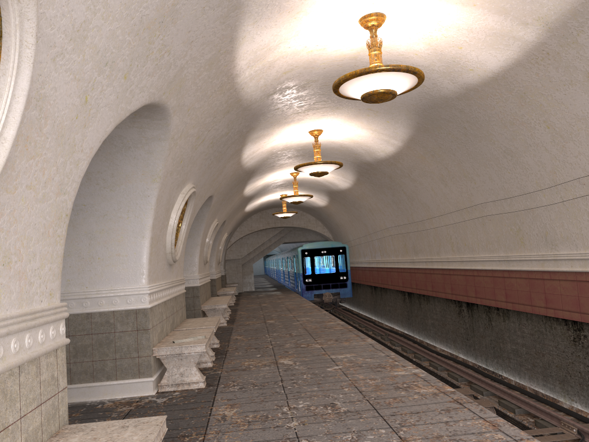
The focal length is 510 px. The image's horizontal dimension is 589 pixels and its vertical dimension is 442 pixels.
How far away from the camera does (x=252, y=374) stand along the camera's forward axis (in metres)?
6.45

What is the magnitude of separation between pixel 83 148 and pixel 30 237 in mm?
768

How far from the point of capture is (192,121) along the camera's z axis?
18.6 feet

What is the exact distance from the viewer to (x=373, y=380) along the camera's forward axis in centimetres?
570

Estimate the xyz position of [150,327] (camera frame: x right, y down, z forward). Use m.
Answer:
(-1.65, 1.22, 5.85)

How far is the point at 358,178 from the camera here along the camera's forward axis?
46.5 ft

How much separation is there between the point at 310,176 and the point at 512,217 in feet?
27.3

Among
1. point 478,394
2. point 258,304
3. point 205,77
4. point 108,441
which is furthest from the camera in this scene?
point 258,304

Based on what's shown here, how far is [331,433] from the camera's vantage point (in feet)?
13.4

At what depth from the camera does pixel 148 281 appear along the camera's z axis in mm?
5938

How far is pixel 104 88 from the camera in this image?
321 centimetres

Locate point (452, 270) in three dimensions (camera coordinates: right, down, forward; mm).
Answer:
(3453, 1072, 11115)

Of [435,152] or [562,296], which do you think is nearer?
[562,296]

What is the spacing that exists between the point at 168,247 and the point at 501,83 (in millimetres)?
4878

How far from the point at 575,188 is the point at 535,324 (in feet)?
8.61

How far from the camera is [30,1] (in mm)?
1965

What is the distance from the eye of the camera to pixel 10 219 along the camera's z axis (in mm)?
2446

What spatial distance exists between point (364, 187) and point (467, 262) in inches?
191

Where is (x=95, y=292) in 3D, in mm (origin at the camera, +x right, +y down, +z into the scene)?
(-2257, 813, 5793)

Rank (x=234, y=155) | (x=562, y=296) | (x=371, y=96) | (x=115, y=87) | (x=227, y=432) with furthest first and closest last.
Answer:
(x=234, y=155) → (x=562, y=296) → (x=371, y=96) → (x=227, y=432) → (x=115, y=87)

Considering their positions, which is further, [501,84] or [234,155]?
[234,155]

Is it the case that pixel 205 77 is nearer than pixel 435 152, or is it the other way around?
pixel 205 77

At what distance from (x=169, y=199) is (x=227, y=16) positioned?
9.42ft
